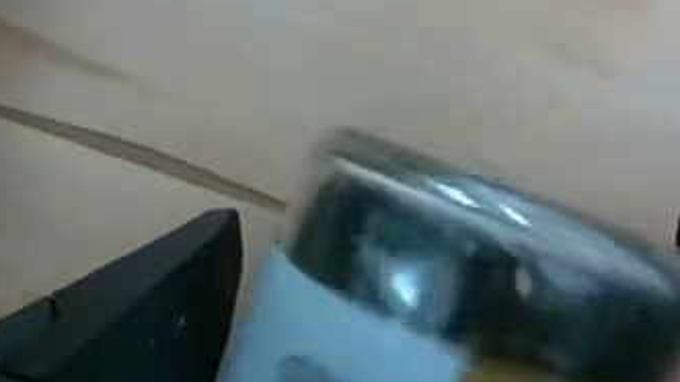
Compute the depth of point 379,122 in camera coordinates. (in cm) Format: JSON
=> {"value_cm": 12.3}
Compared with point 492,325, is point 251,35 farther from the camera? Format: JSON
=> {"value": true}
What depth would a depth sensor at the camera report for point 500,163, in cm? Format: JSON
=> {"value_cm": 12.1}
